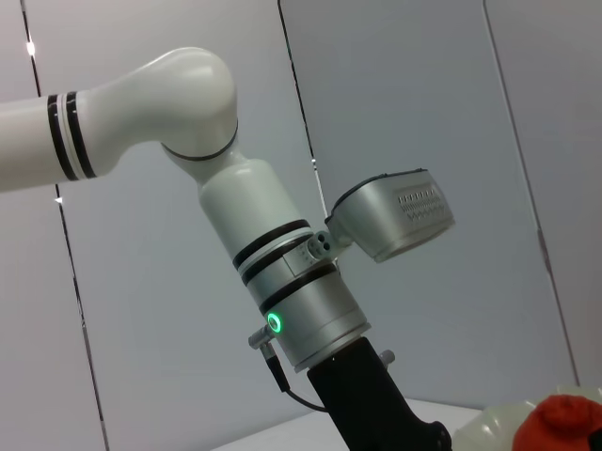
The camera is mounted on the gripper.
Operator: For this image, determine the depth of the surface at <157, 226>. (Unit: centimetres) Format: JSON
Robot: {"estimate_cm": 85.0}
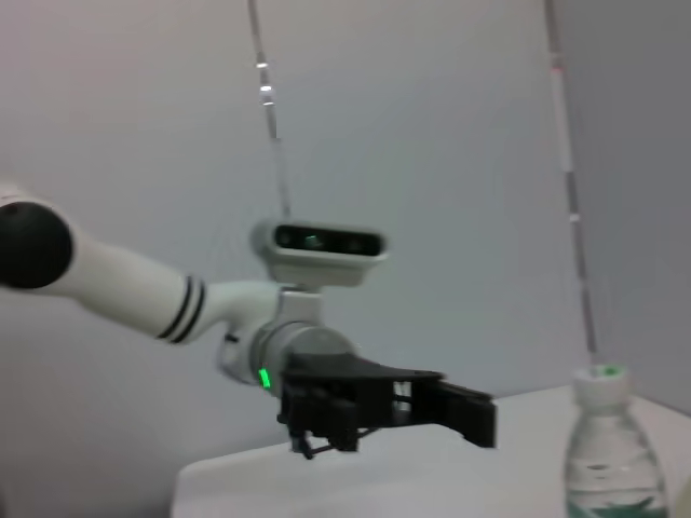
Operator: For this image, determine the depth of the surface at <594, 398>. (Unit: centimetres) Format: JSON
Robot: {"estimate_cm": 39.4}
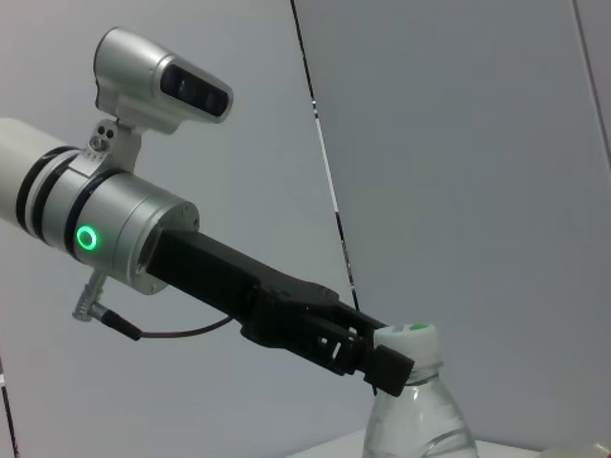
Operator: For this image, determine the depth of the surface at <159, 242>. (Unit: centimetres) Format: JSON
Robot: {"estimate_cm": 40.7}
